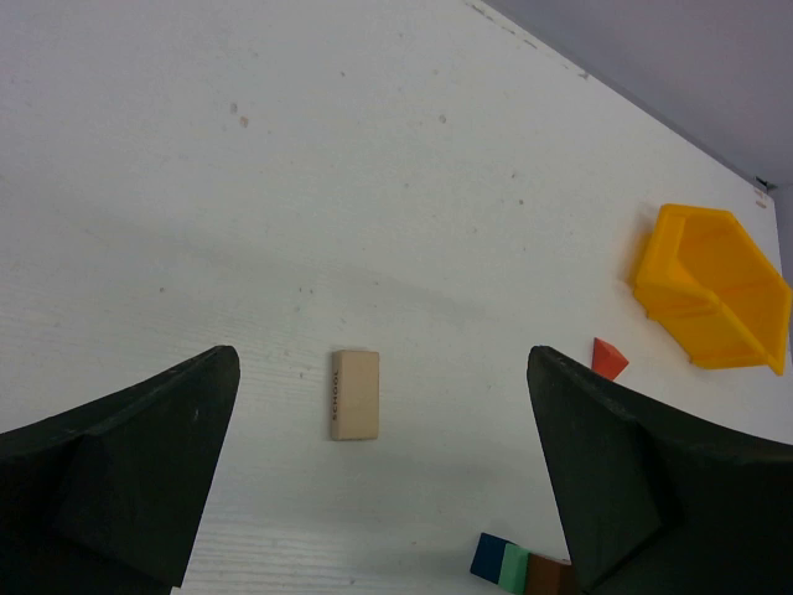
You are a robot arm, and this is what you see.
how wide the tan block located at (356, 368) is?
32 mm
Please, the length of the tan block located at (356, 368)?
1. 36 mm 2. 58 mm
2
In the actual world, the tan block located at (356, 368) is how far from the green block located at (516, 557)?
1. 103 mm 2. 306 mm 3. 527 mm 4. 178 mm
4
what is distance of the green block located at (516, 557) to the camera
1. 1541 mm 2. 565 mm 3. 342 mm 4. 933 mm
3
